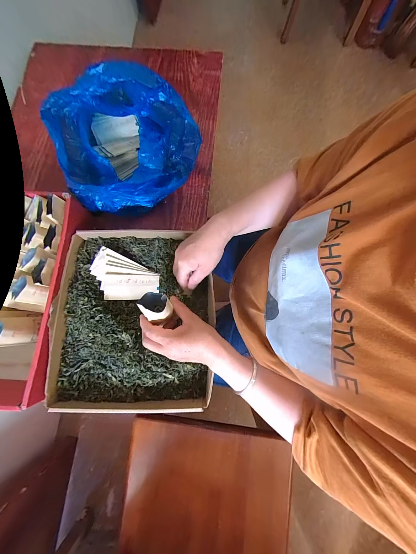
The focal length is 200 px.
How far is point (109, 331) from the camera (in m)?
0.365
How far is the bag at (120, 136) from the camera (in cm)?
46.2
